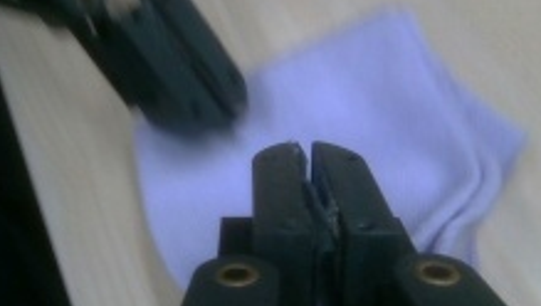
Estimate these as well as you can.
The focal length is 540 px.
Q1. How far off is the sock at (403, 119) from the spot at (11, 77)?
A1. 5.2 in

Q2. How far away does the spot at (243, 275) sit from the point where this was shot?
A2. 2.5 in

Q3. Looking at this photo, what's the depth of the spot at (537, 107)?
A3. 6.4 in

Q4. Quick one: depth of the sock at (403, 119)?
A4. 6.2 in

